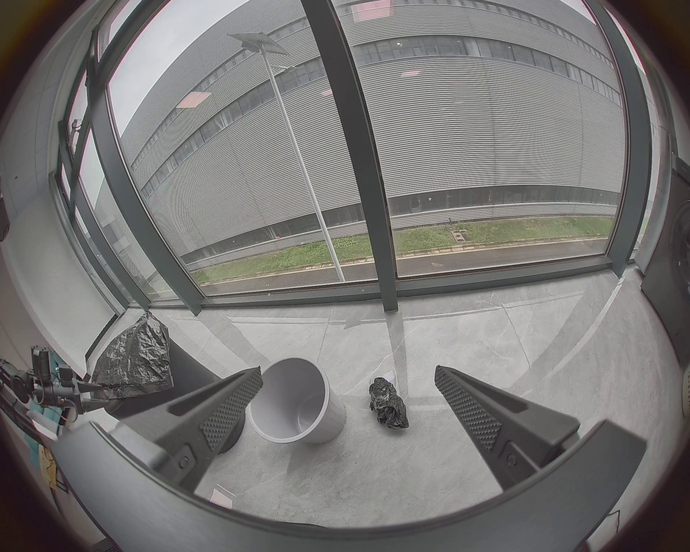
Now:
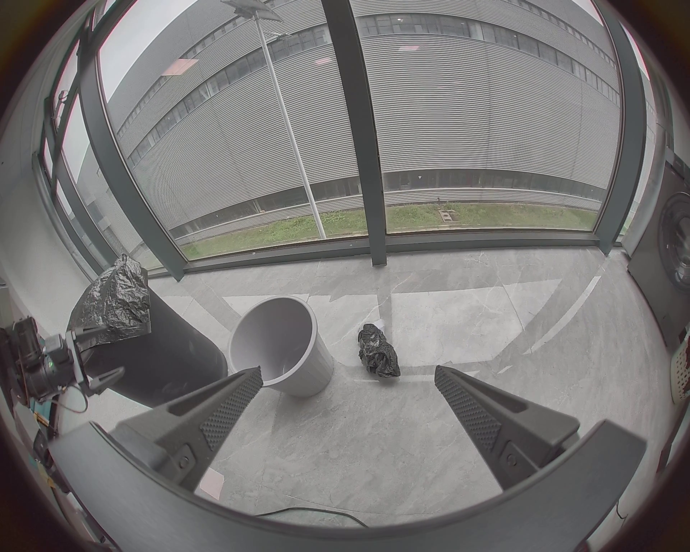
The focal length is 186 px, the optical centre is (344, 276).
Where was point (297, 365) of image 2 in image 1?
[312, 426]
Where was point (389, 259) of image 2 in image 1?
[401, 304]
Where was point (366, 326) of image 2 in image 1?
[376, 379]
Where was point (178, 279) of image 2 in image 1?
[195, 314]
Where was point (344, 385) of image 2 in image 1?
[355, 434]
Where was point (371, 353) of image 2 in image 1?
[381, 407]
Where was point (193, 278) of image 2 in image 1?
[210, 314]
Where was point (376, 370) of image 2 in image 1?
[386, 422]
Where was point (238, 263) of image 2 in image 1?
[254, 303]
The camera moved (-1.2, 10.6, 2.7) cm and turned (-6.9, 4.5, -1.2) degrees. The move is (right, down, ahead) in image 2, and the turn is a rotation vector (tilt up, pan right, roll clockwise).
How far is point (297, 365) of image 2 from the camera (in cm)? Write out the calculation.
In image 1: (312, 426)
Lens distortion: too large to triangulate
Depth ~ 32.6 cm
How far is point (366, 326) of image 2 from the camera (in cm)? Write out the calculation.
In image 1: (376, 379)
Lens distortion: too large to triangulate
Depth ~ 52.9 cm
